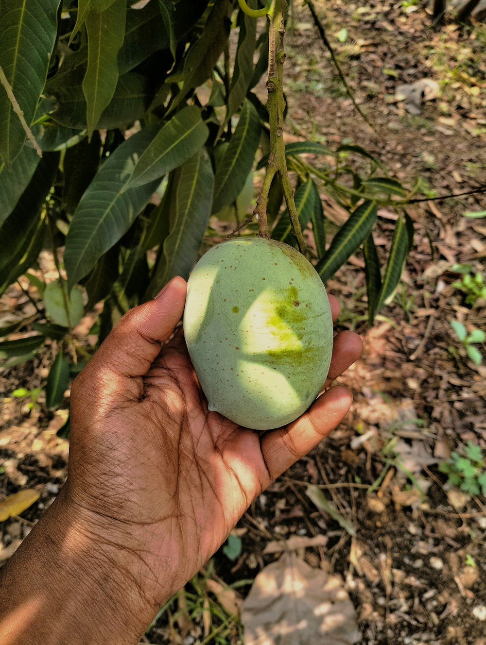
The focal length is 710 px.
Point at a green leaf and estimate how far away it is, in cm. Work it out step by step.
Pixel: (108, 207)
Edge pixels: (69, 288), (150, 126)
Size in the image = √((150 - 69)² + (288 - 126)²) = 181 px
True size ≈ 10.7 cm
Distance from the camera = focal length · true size / size in the image = 710 · 10.7 / 181 = 42.0 cm
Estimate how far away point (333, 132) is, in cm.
94.8
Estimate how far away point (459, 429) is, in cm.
68.6
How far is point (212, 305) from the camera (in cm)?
38.2
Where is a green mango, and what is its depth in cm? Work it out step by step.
Pixel: (258, 330)
Edge pixels: (245, 237), (271, 428)
Size in the image = √((271 - 245)² + (428 - 237)²) = 193 px
True size ≈ 10.4 cm
Distance from the camera = focal length · true size / size in the image = 710 · 10.4 / 193 = 38.3 cm
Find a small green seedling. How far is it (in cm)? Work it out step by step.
Pixel: (470, 340)
Edge pixels: (456, 320), (482, 361)
Size in the image = √((482 - 456)² + (361 - 320)²) = 49 px
True size ≈ 5.0 cm
Distance from the camera = focal length · true size / size in the image = 710 · 5.0 / 49 = 72.4 cm
